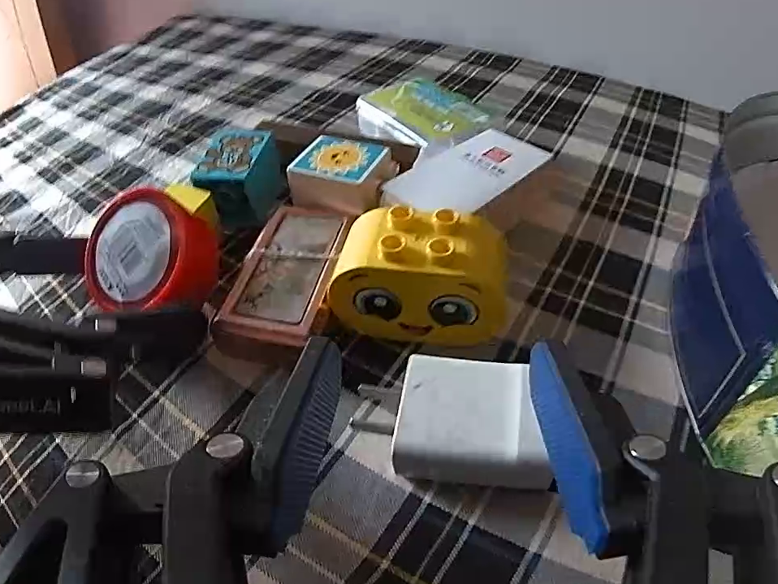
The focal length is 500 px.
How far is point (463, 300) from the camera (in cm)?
16.4
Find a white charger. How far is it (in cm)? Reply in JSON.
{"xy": [464, 419], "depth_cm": 13.4}
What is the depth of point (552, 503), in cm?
13.1
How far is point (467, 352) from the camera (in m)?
0.18
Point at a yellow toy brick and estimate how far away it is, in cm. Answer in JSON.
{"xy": [415, 276], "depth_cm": 15.9}
